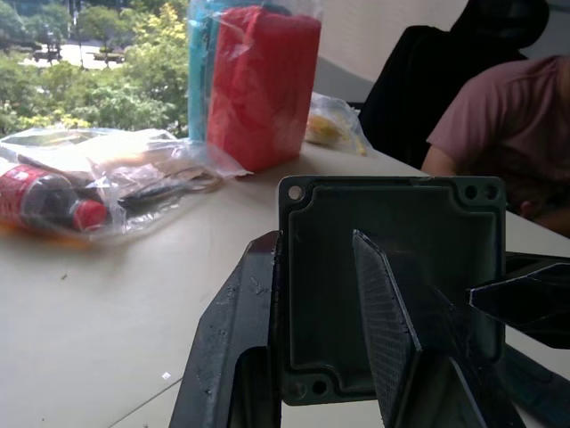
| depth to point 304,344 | 10.2 cm. |
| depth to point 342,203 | 10.5 cm. |
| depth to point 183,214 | 41.8 cm. |
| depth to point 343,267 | 10.6 cm. |
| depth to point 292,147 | 54.1 cm. |
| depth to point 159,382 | 23.4 cm. |
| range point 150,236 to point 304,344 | 30.2 cm. |
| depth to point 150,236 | 36.5 cm. |
